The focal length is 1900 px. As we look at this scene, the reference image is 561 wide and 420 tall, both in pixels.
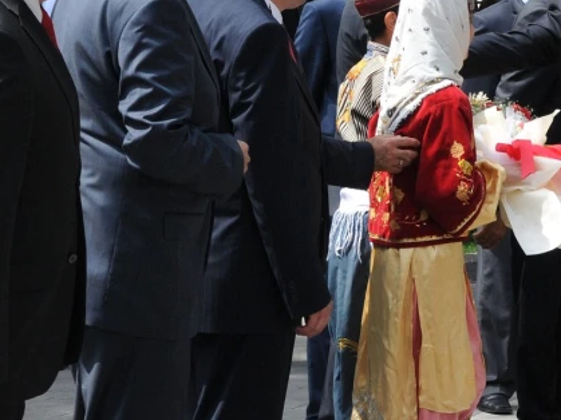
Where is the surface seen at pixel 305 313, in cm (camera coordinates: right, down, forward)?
(7, 28, 508)

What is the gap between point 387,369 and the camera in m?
6.07

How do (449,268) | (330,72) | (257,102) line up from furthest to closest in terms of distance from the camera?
(330,72) > (449,268) > (257,102)

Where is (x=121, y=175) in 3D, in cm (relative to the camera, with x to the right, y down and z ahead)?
(-38, -8, 464)

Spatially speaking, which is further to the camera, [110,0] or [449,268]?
[449,268]

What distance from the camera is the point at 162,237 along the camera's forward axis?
4.62 m

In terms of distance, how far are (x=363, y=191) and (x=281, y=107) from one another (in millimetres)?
1546

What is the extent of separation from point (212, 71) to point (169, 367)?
0.73m

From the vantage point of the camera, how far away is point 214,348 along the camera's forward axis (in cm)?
515

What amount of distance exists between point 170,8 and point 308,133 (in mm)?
710

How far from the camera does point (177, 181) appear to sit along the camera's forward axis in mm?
4511

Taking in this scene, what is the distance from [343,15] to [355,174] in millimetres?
1593

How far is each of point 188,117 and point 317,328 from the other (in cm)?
86

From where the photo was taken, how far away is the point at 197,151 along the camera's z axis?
4494 mm

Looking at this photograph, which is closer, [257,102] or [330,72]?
[257,102]

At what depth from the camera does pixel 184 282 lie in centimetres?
465

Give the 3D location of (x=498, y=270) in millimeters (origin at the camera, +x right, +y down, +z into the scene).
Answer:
(977, 274, 8506)

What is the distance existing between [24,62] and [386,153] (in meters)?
1.77

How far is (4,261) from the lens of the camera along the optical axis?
404 centimetres

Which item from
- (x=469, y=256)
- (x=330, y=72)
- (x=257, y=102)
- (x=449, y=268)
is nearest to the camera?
(x=257, y=102)

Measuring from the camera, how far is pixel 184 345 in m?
4.70

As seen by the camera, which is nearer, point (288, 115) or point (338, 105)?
point (288, 115)

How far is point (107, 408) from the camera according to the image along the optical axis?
465cm
